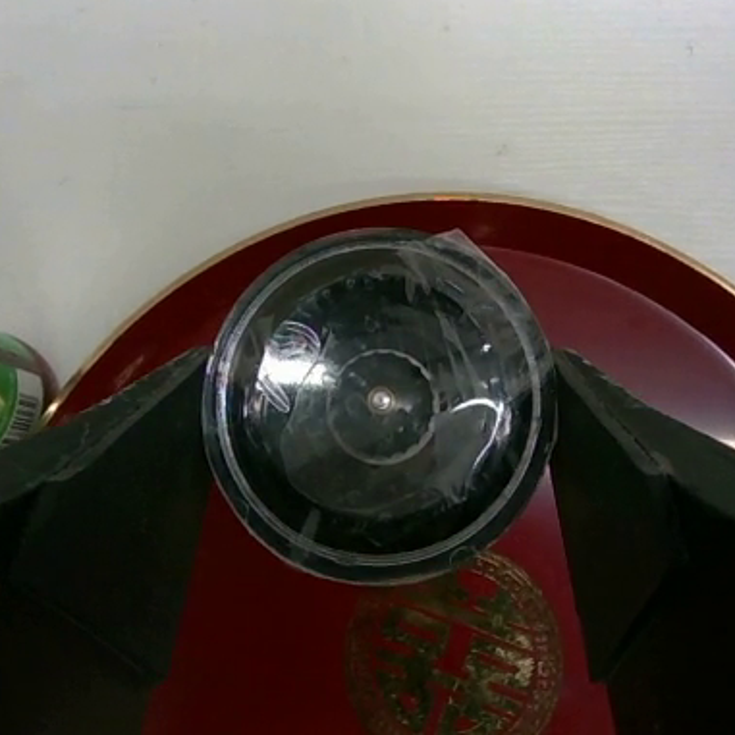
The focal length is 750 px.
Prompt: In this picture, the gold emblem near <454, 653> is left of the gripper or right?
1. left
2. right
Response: 2

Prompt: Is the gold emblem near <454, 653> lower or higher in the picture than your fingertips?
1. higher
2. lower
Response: 2

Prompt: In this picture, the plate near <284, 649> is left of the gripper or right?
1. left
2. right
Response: 1

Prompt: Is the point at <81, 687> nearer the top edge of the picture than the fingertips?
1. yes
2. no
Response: 2

